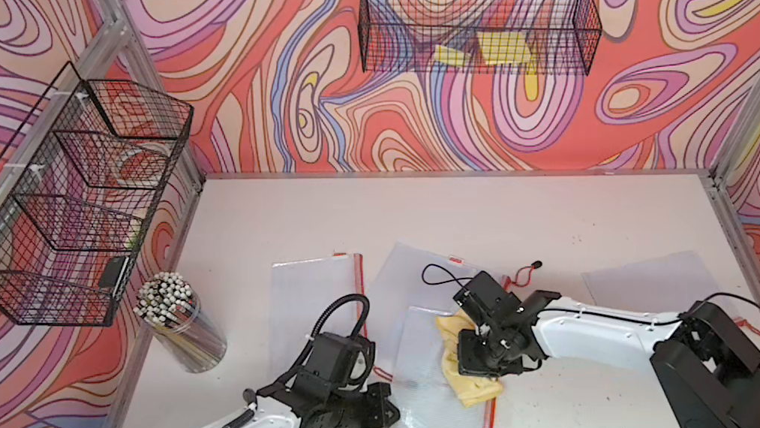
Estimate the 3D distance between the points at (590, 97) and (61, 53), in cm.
93.1
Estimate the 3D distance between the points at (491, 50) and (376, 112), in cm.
31.1
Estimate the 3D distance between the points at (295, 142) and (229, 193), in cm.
20.7
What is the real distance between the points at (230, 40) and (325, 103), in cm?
21.3
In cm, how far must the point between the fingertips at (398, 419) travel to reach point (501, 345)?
26.3
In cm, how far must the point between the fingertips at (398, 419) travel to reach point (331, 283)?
30.0
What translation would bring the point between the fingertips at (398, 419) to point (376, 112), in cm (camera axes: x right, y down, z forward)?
-6.3, -54.4, 27.1
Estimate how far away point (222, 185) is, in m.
1.243
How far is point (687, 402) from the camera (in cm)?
49.8
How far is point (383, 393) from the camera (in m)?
0.794
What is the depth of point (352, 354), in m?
0.738
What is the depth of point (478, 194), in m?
1.259
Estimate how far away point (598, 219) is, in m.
1.144
